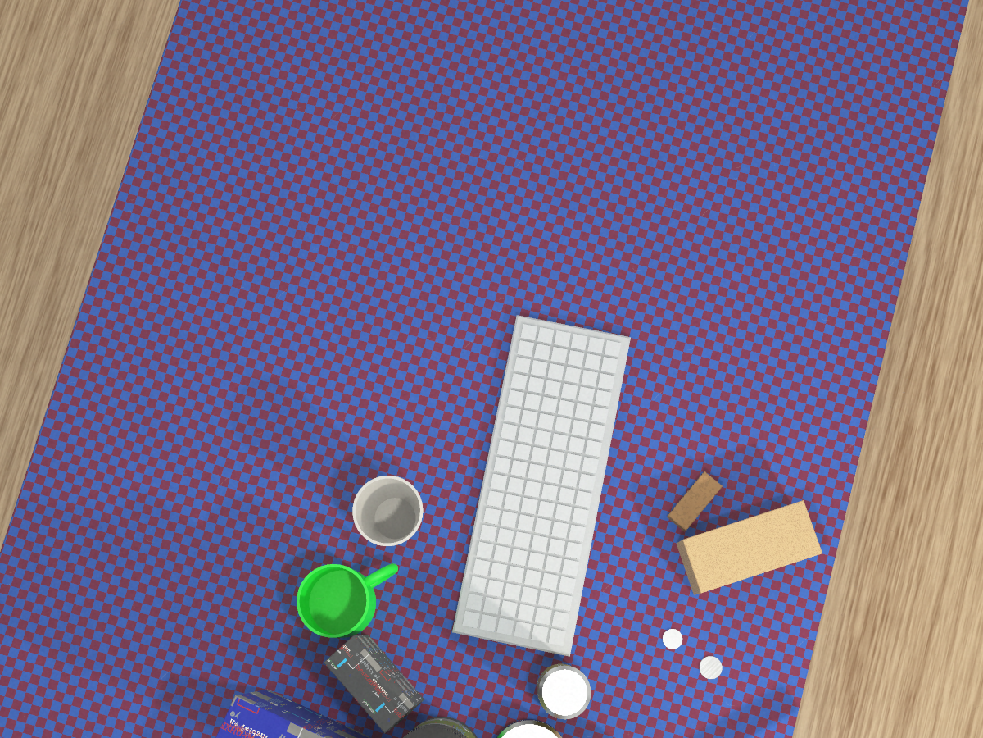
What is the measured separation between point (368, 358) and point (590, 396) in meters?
0.253

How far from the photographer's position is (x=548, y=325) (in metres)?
1.777

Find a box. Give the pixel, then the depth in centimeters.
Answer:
(749, 548), 167.8 centimeters

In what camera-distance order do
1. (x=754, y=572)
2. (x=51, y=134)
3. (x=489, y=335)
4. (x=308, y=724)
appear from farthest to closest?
1. (x=51, y=134)
2. (x=489, y=335)
3. (x=754, y=572)
4. (x=308, y=724)

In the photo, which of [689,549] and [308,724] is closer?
[308,724]

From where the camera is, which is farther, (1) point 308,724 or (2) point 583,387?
(2) point 583,387

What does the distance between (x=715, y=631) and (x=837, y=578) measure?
80.2 centimetres

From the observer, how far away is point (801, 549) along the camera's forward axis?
5.502 feet

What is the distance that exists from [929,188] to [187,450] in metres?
1.378

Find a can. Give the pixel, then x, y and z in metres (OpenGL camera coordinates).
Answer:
[563,691], at (0.073, -0.323, -1.591)

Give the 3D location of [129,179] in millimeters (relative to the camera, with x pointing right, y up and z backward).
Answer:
(-417, 218, -1828)

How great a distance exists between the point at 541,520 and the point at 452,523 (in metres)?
0.100

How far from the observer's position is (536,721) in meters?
1.688

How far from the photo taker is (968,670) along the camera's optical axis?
2.449m

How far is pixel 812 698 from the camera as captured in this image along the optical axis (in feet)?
8.023

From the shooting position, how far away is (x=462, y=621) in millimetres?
1723

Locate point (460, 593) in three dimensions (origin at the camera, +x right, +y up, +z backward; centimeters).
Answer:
(-3.3, -24.4, -173.0)

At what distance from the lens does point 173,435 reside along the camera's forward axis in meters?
1.776

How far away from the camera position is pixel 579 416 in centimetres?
175.6
